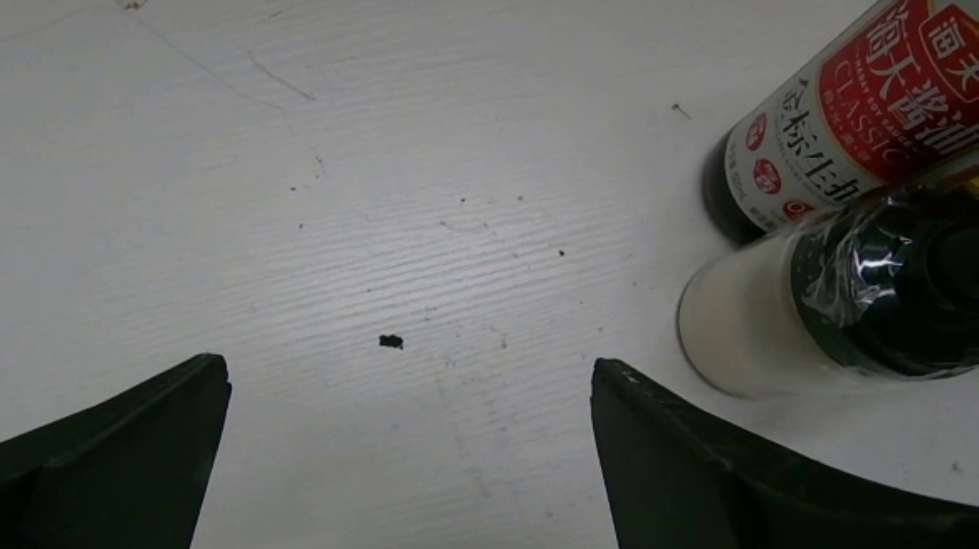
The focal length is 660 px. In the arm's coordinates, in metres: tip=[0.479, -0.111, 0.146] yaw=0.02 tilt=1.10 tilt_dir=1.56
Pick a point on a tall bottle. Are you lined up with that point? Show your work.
Tall bottle: at (884, 108)
Where the gripper would land if lowered vertically: (397, 406)
Gap right in the picture ≈ 0.140 m
Gap up in the picture ≈ 0.080 m
Picture right, in the arm's axes = (cos(yaw), sin(yaw)) = (cos(0.02), sin(0.02)) = (1.000, 0.020)
Picture up, in the arm's axes = (-sin(yaw), cos(yaw)) = (-0.020, 1.000)
Move = gap right × picture right + gap up × picture up = 0.140 × (1.000, 0.020) + 0.080 × (-0.020, 1.000) = (0.138, 0.083) m
Target = tip + move = (0.479, -0.111) + (0.138, 0.083) = (0.617, -0.028) m
Length of the move = √(0.138² + 0.083²) = 0.161 m
Lined up (within 0.02 m)? 0.161 ≥ 0.02, so no
